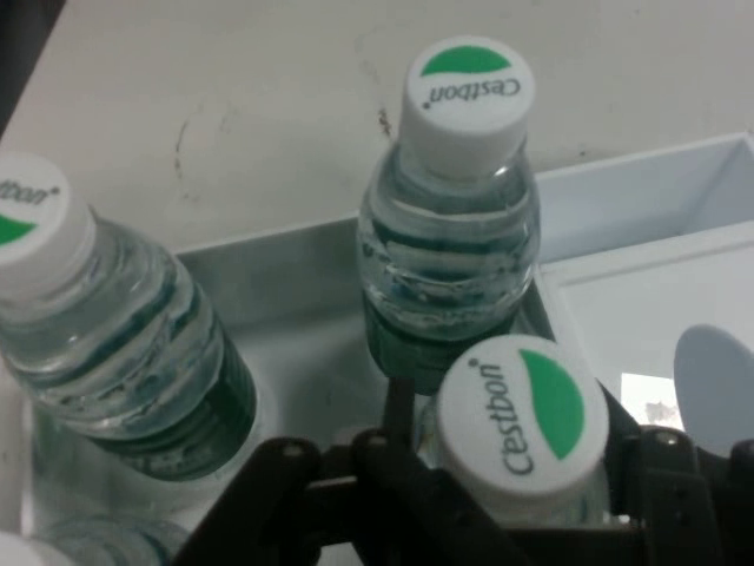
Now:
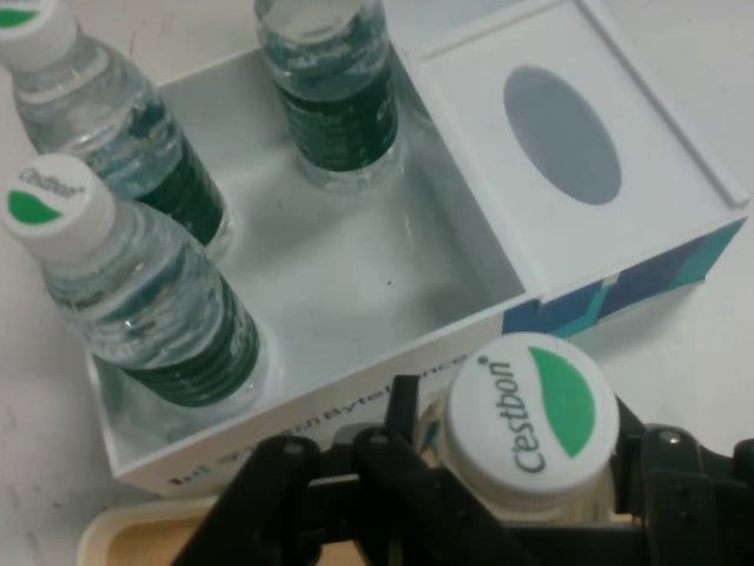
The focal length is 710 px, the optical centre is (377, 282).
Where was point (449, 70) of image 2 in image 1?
[599, 308]
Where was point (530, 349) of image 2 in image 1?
moved
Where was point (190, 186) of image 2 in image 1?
[219, 410]
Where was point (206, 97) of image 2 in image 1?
[264, 262]
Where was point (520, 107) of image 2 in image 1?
[694, 390]
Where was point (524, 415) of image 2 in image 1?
moved
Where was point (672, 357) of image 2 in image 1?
out of view
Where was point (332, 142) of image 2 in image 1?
[422, 371]
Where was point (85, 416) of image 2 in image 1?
out of view
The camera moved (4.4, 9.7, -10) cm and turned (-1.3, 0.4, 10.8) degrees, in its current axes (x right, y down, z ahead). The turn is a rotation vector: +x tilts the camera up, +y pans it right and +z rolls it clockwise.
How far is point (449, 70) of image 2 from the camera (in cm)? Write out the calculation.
Same point in image 1: (599, 308)
Lens distortion: small
Corrected for the turn = (599, 308) rotated by (1.3, -0.4, -10.8) degrees = (593, 250)
Parallax in y = 250 - 70 = 180 px
Pixels from centre = 250 - 282 = -32 px
Depth = (focal length · move down - pixels from centre · move ahead) / parallax = (710 · 9.7 - (-32) · (-10)) / 180 = (6887 - 320) / 180 = 6567 / 180 = 36.5 cm
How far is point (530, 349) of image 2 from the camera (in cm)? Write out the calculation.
Same point in image 1: it moved, so can't triangulate
Depth ≈ 15.5 cm
